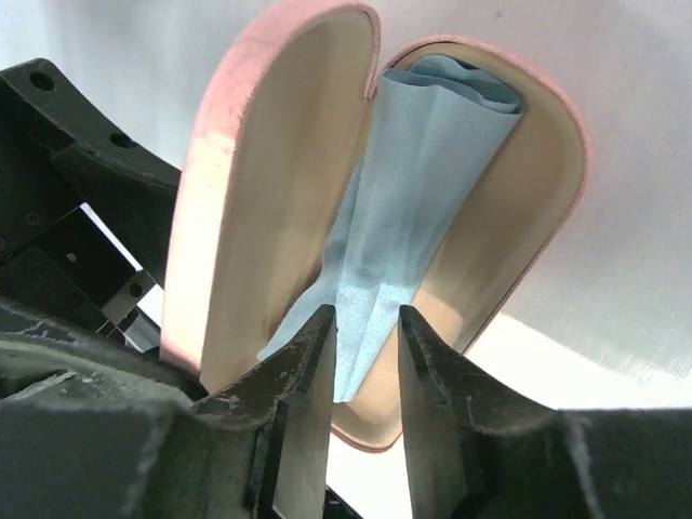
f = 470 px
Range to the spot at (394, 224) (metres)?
About 0.141 m
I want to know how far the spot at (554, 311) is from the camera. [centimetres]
About 13.7 cm
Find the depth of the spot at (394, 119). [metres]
About 0.123 m
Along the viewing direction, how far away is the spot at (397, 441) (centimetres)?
About 20.2 cm
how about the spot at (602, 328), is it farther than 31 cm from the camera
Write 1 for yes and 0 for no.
0
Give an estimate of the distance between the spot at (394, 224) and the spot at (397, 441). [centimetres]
About 10.9 cm
